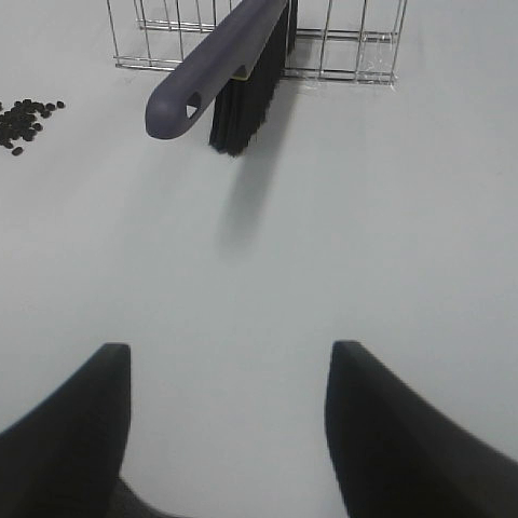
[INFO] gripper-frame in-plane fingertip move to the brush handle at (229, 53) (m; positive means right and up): 0.007, 0.060
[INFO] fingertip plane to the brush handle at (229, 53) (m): 0.289
